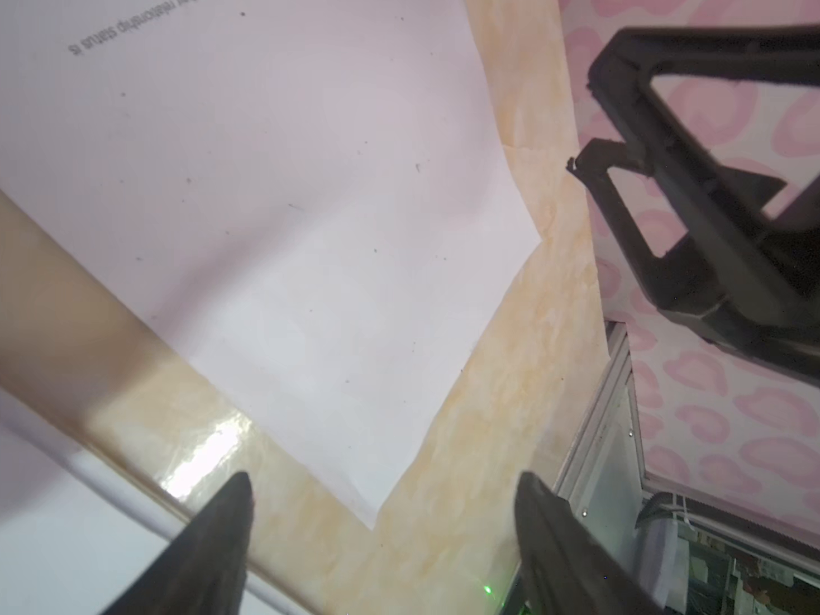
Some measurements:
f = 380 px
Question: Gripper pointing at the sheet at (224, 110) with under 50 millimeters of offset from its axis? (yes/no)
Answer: No

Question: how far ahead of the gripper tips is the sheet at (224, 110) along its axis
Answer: About 3.1 inches, forward only.

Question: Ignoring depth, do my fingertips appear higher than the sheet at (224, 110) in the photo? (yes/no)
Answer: No.

